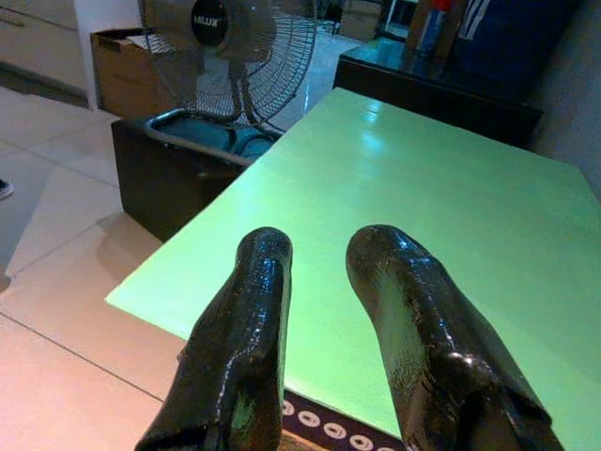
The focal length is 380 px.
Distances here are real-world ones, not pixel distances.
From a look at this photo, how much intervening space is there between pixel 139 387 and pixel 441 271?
835 mm

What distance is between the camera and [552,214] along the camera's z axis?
49.9 cm

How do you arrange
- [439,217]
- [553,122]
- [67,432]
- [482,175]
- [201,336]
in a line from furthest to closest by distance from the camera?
[553,122] > [67,432] > [482,175] > [439,217] > [201,336]

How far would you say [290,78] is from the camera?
819 mm

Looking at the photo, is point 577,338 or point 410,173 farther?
point 410,173

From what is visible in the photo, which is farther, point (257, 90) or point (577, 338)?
point (257, 90)

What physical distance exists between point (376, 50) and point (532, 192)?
743 millimetres

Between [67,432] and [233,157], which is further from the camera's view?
[233,157]

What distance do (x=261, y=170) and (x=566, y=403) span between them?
0.34 m

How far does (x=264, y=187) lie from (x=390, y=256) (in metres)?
0.34

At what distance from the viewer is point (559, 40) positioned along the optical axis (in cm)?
100.4

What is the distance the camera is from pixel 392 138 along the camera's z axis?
0.59 m

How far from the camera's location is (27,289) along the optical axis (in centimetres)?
89.4

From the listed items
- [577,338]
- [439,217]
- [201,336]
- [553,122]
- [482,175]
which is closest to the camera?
[201,336]

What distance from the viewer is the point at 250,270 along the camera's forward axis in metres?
0.08

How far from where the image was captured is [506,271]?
1.248 feet

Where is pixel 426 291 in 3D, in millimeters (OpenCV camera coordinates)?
(23, 13, 70)

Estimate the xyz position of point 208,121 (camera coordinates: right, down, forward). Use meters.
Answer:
(-0.251, -0.266, 1.032)

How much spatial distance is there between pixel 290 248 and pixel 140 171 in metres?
1.00

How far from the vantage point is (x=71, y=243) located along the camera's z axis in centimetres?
102.5

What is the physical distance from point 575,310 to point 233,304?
394 mm

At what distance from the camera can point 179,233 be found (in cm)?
33.1

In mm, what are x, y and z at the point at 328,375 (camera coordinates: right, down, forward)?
(18, 102, 251)
